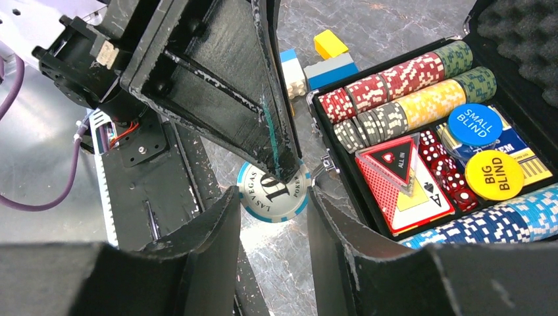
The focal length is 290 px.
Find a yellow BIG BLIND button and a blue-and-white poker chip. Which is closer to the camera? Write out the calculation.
Yellow BIG BLIND button: at (493, 169), depth ≈ 27.6 cm
Blue-and-white poker chip: at (274, 201), depth ≈ 15.2 cm
Comparison: 15.2 < 27.6
Closer: blue-and-white poker chip
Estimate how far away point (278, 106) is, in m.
0.13
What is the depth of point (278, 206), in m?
0.15
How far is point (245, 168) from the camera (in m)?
0.15
